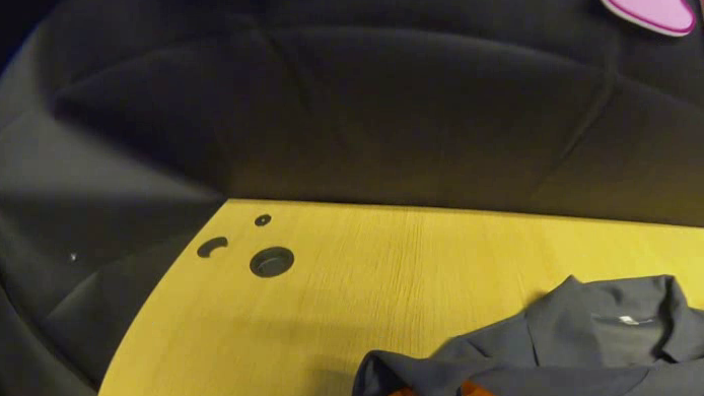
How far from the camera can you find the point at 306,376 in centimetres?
22.9

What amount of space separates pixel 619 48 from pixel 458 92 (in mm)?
173

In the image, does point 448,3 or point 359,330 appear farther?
point 359,330

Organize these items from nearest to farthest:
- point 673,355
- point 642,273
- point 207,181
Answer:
point 673,355 → point 642,273 → point 207,181

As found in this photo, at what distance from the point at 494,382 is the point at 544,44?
0.33 metres

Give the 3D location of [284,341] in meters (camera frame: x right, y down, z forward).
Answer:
(-0.068, 0.141, 0.263)

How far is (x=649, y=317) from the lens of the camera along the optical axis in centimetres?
20.9

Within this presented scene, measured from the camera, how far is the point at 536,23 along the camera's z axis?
0.21 m

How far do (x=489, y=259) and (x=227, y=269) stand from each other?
30.5 centimetres

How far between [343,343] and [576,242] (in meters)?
0.32

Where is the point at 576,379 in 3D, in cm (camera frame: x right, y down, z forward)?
(16.1, 15.4, 16.4)

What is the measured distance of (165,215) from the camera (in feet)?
1.46

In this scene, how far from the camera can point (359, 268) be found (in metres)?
0.34

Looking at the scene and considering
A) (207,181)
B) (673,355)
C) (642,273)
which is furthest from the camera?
(207,181)

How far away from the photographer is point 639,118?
23.7 centimetres

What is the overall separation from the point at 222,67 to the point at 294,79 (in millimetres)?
81

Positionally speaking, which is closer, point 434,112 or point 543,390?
point 543,390

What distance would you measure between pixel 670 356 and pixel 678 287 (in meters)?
0.11

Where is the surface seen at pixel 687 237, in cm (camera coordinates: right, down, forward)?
(53.9, 5.0, 31.6)

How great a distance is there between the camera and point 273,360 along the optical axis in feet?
0.80

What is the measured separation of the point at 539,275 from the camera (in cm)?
30.1

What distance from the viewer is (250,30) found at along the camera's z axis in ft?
0.85

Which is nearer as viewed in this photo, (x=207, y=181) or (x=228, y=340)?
(x=228, y=340)
